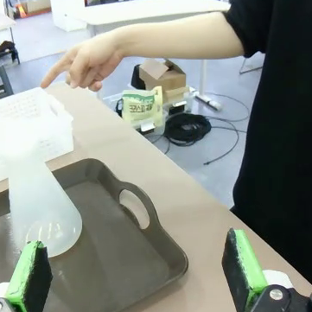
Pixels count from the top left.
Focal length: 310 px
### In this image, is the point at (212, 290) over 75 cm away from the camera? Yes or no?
no

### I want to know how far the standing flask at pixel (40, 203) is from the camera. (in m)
0.371

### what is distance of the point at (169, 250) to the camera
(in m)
0.402

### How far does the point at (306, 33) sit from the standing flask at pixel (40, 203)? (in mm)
397

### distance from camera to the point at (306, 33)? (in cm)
34.0

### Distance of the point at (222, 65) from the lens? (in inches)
142.4

